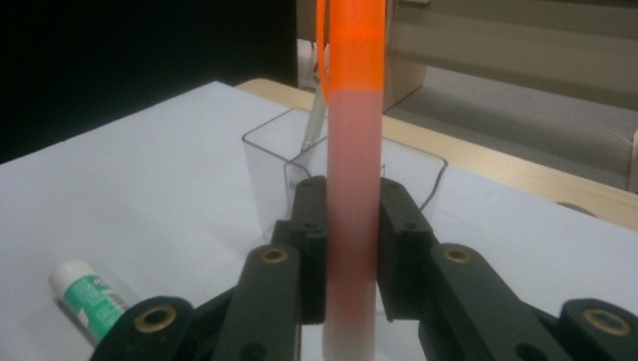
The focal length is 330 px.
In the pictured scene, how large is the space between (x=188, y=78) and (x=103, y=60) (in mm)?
289

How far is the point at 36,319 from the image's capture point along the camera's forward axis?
0.764 feet

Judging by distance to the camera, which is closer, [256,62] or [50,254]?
[50,254]

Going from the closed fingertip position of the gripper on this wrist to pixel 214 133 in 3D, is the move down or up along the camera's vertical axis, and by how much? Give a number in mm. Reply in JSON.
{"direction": "up", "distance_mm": 70}

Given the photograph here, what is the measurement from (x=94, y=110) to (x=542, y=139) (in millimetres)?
1997

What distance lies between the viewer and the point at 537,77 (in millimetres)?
1350

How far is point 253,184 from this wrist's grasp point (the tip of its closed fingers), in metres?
0.152

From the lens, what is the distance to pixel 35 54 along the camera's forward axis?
0.872 metres

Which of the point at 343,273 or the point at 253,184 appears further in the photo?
the point at 253,184

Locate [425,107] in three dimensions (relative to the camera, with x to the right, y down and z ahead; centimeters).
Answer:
(64.6, -44.3, 198.4)

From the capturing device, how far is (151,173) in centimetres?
36.7

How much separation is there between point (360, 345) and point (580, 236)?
0.965 feet

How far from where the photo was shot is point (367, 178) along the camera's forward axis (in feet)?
0.273

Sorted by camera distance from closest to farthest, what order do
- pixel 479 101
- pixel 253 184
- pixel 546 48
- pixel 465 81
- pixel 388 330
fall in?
1. pixel 388 330
2. pixel 253 184
3. pixel 546 48
4. pixel 479 101
5. pixel 465 81

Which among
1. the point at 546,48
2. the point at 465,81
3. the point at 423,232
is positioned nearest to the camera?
the point at 423,232

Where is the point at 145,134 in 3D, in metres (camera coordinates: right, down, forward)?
(-0.233, -0.062, 0.437)

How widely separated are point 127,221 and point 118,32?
951 mm

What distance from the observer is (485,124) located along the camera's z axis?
1.824 metres

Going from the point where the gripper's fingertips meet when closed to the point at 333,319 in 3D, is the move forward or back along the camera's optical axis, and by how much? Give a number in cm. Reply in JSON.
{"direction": "back", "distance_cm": 2.4}

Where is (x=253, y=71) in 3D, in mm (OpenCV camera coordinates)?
(-283, -475, 1422)

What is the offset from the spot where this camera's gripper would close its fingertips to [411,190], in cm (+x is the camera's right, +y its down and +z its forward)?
(5.6, 0.0, 11.5)

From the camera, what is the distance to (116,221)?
12.17 inches

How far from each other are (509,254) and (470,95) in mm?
2110

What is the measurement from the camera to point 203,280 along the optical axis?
0.257 meters

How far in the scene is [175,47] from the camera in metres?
1.144

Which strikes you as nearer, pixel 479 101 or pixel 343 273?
pixel 343 273

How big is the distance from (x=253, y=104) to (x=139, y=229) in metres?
0.268
